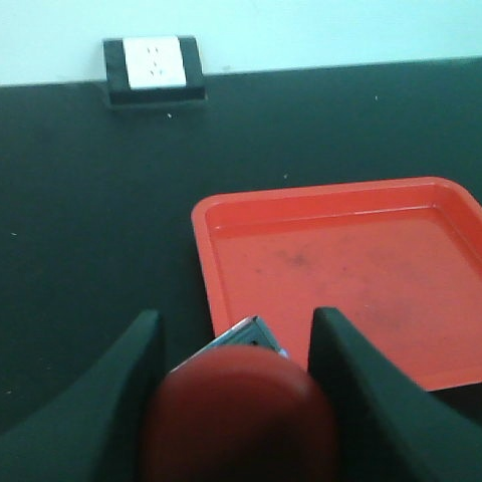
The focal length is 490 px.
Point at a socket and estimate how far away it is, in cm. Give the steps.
Pixel: (149, 69)
Opposite edges: (107, 73), (200, 65)
Apparent size = √((200 - 107)² + (73 - 65)²) = 93 px
Real size ≈ 14.3 cm
Depth = focal length · real size / apparent size = 490 · 14.3 / 93 = 75.3 cm
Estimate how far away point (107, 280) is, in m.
0.496
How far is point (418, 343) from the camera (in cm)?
46.0
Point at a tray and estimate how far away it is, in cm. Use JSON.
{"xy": [408, 255], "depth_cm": 54.6}
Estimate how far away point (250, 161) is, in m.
0.670
